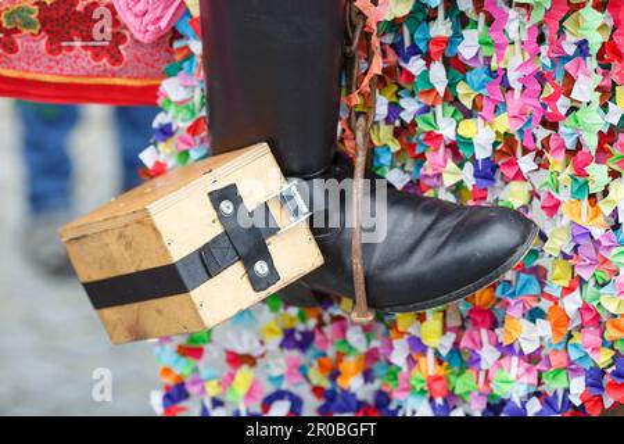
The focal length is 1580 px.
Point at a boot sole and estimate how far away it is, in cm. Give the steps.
Pixel: (473, 285)
Edges: (380, 310), (538, 232)
Apparent span = sqrt((538 - 380)^2 + (310 - 232)^2) = 176 px
Physical span: about 17.2 cm
Distance from the camera = focal length * physical span / apparent span = 1580 * 17.2 / 176 = 154.4 cm
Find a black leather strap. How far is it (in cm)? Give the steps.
Pixel: (183, 268)
Edges: (93, 304), (278, 231)
Apparent span = sqrt((278 - 93)^2 + (304 - 231)^2) = 199 px
Physical span: about 19.1 cm
Distance from the camera = focal length * physical span / apparent span = 1580 * 19.1 / 199 = 151.6 cm
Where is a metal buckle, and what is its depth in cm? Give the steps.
Pixel: (291, 204)
Edges: (286, 182), (297, 224)
Apparent span = sqrt((297 - 286)^2 + (224 - 182)^2) = 43 px
Physical span: about 4.2 cm
Distance from the camera = focal length * physical span / apparent span = 1580 * 4.2 / 43 = 154.3 cm
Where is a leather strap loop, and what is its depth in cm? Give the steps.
Pixel: (246, 239)
Edges: (219, 189), (269, 286)
Apparent span = sqrt((269 - 219)^2 + (286 - 189)^2) = 109 px
Physical span: about 10.5 cm
Distance from the camera = focal length * physical span / apparent span = 1580 * 10.5 / 109 = 152.2 cm
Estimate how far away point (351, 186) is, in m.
1.58
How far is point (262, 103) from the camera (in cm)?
154.5
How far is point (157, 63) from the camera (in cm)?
179.3
